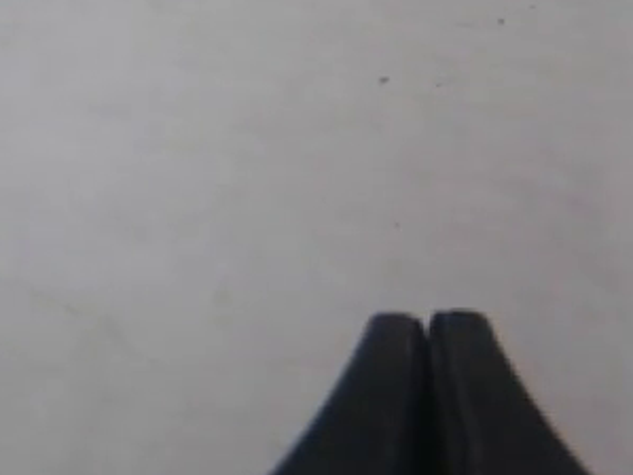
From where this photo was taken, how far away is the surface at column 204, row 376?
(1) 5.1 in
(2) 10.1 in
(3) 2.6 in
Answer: 2
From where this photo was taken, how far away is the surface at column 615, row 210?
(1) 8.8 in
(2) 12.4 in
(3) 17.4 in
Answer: 1
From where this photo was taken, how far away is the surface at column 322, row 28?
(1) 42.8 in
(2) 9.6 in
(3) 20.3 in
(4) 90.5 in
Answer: 2
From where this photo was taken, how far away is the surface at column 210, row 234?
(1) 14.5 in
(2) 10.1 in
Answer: 2
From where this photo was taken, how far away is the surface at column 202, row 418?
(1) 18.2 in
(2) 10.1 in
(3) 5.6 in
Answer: 2
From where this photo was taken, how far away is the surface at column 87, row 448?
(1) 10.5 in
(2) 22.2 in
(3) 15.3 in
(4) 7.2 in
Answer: 1
